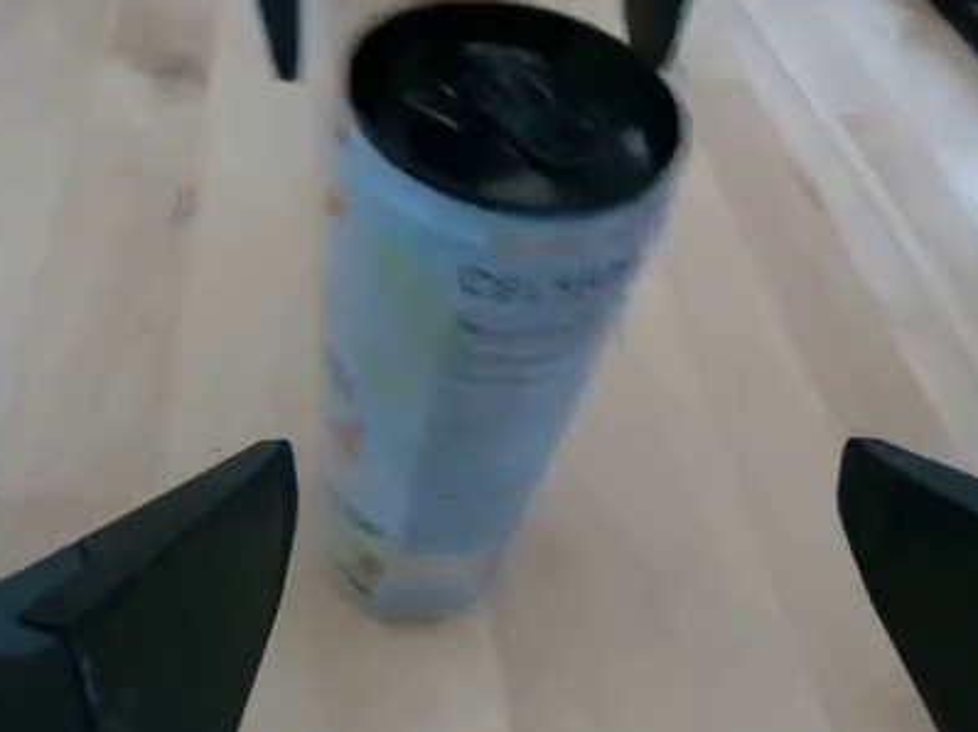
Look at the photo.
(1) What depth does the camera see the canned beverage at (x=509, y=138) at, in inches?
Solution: Close to 5.0 inches.
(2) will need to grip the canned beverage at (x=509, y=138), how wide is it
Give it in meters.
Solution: My estimate is 0.050 meters.
